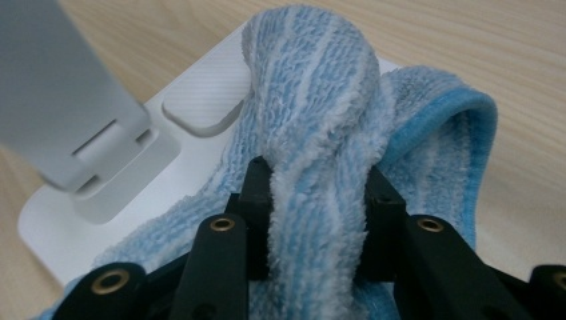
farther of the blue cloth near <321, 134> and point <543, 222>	point <543, 222>
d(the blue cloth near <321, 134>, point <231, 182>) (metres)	0.037
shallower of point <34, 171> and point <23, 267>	point <23, 267>
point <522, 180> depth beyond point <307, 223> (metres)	0.061
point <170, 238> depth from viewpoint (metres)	0.081
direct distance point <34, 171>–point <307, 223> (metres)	0.159
